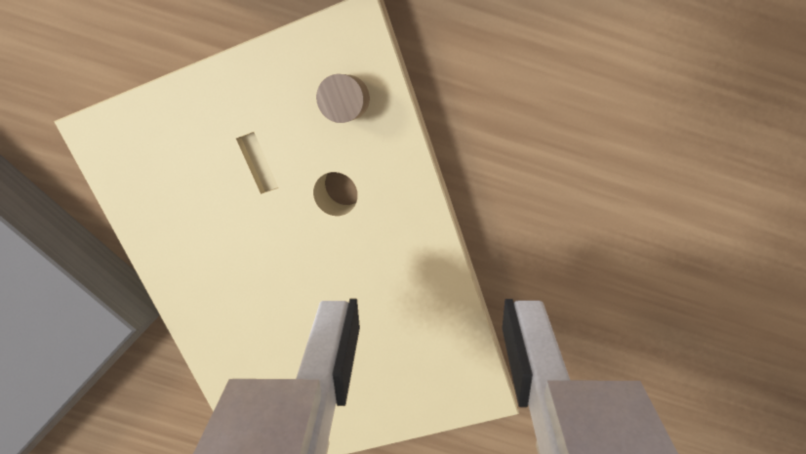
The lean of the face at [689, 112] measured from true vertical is 90 deg.
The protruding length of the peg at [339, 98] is 11 mm.
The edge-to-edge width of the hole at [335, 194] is 15 mm.
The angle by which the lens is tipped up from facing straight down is 18 deg.
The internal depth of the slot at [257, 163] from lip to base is 4 mm.
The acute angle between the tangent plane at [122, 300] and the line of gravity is 0 deg.
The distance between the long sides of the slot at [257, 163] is 7 mm.
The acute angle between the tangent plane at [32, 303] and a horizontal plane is 0 deg.
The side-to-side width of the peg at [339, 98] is 13 mm.
